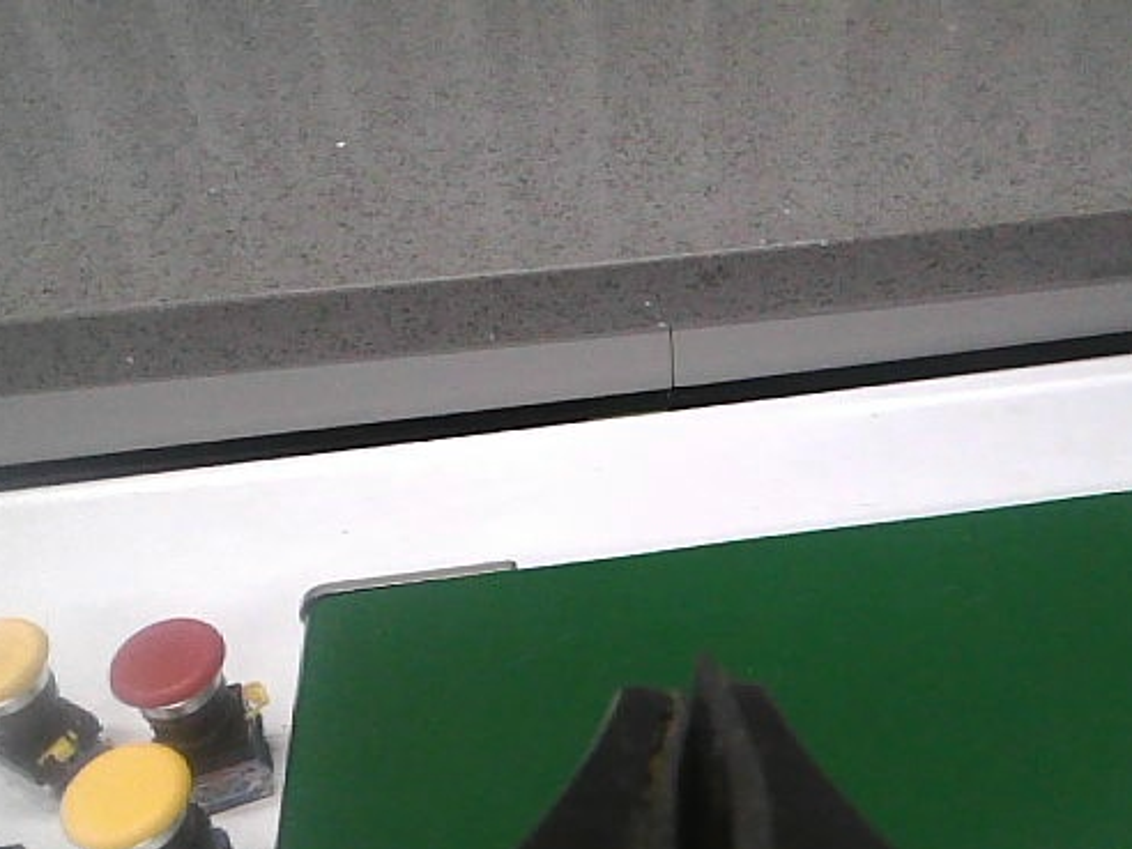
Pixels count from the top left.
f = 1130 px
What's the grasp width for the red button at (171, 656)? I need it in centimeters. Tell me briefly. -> The red button at (171, 656) is roughly 3.7 centimeters across.
